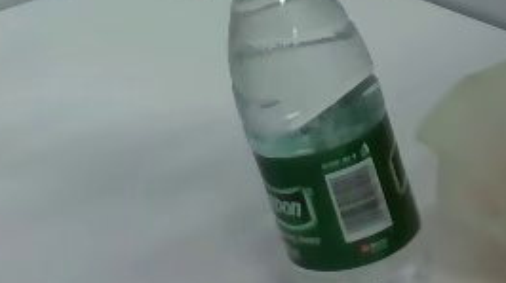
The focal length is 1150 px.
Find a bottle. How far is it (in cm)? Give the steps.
Pixel: (309, 95)
Endpoints: (252, 147), (382, 106)
Span in pixels = sqrt((382 - 252)**2 + (147 - 106)**2) = 136 px
Actual span ~ 5.6 cm
Depth = focal length * actual span / span in pixels = 1150 * 5.6 / 136 = 47.4 cm
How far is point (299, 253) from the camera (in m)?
0.482
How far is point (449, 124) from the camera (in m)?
0.554
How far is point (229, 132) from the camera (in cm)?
70.0
